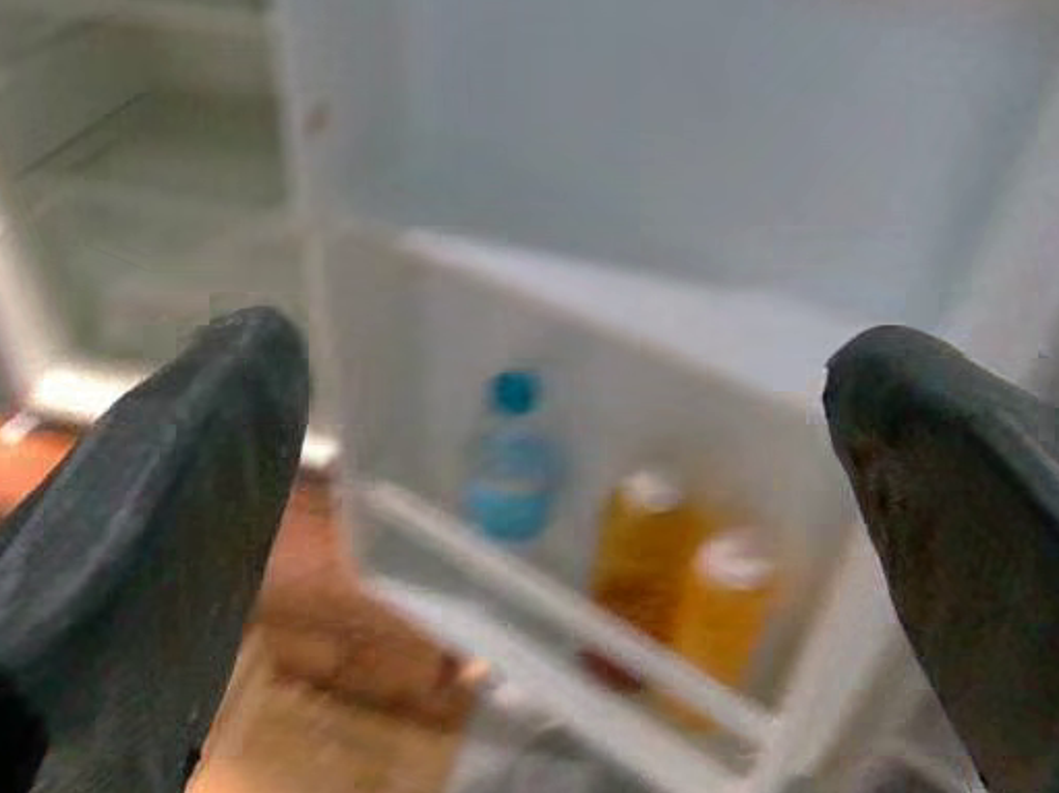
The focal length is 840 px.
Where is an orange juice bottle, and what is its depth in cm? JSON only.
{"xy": [653, 531], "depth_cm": 49.2}
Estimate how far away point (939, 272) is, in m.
0.343
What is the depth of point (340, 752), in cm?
84.0
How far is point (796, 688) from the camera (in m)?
0.464
